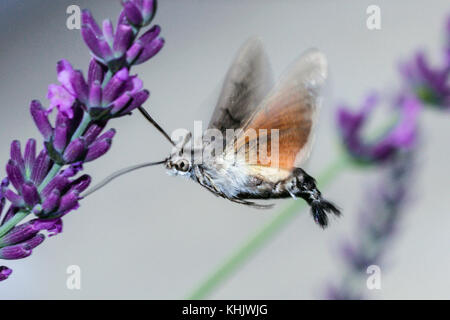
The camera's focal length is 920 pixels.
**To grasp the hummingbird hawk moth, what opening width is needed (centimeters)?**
3.5 centimeters

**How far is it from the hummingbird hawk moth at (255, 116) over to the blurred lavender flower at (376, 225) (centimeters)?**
9.2 centimeters

